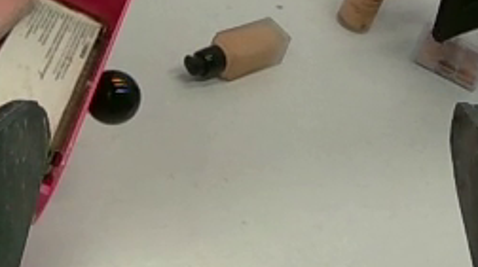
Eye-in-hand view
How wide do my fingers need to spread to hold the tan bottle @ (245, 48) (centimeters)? Approximately 4.2 cm.
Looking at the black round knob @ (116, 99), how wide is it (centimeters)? Approximately 2.5 cm.
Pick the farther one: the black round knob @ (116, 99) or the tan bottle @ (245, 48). The tan bottle.
